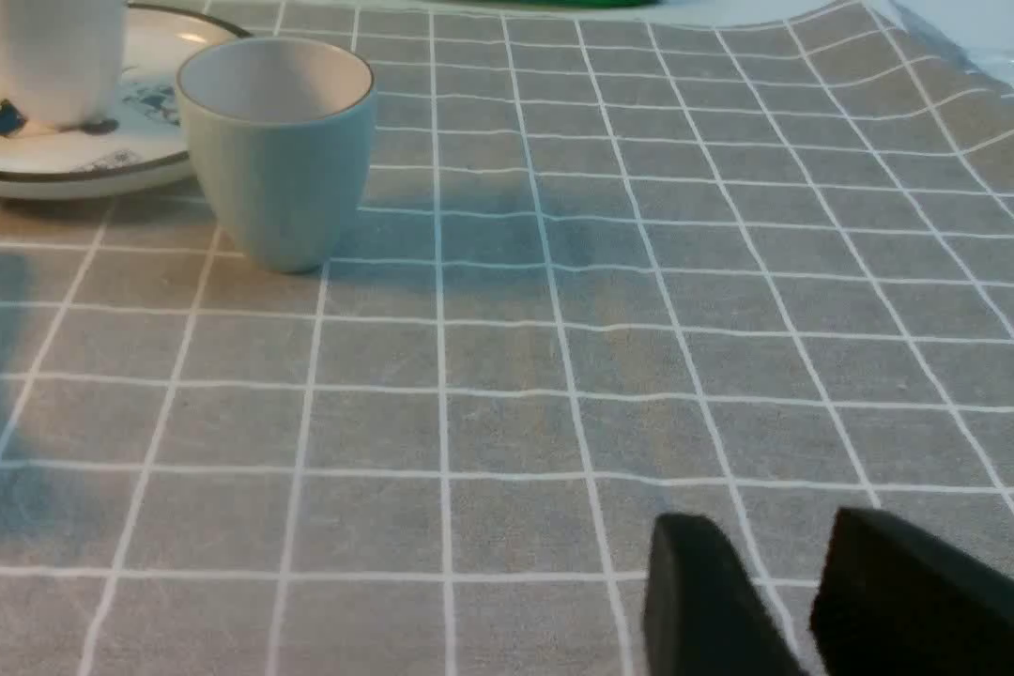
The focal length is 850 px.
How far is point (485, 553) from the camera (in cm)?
26.3
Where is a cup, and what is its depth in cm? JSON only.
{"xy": [275, 149], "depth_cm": 30.3}
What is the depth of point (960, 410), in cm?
32.6
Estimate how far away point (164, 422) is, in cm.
29.3
